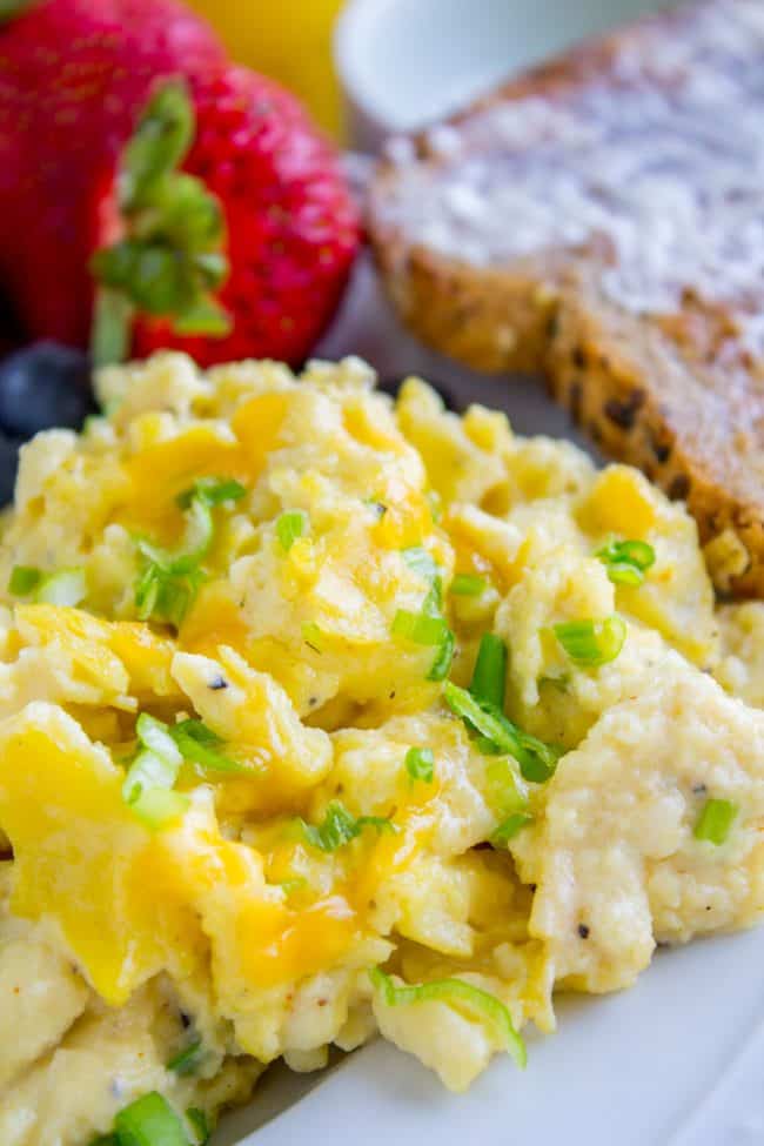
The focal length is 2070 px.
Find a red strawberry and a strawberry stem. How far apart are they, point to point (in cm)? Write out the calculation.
Red strawberry: pixel (268, 221), depth ≈ 24.5 cm
Strawberry stem: pixel (159, 236), depth ≈ 24.3 cm
Difference across the image ≈ 1.3 cm
Depth difference = 24.5 - 24.3 = 0.2 cm
Total distance = √(difference across the image² + depth difference²) = √(1.3² + 0.2²) = 1.3 cm
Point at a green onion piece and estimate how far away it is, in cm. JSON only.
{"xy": [457, 997], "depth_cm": 17.3}
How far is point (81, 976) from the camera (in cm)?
17.4
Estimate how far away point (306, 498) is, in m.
0.189
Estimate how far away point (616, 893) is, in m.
0.177
